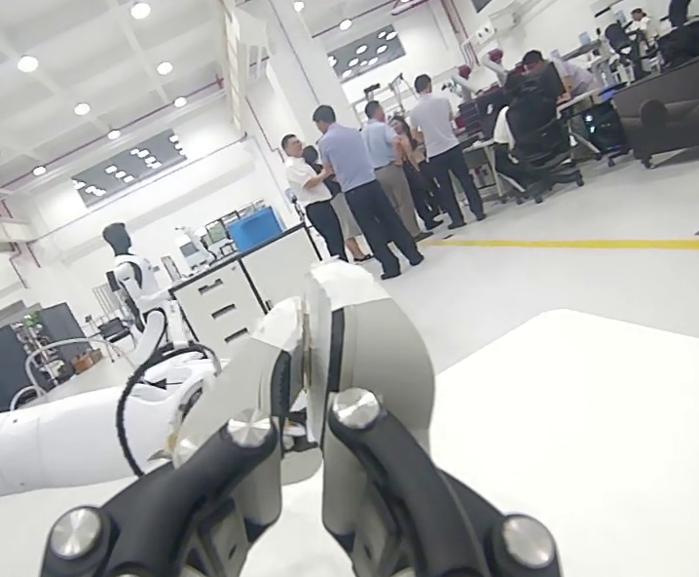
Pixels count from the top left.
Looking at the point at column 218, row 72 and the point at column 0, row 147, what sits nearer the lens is the point at column 0, row 147.
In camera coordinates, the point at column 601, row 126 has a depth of 4.77 m.
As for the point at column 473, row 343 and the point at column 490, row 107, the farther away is the point at column 490, row 107.
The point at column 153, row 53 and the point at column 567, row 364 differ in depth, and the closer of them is the point at column 567, row 364.
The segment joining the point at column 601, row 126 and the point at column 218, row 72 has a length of 4.52 m.
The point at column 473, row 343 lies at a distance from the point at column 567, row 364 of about 1.90 m.
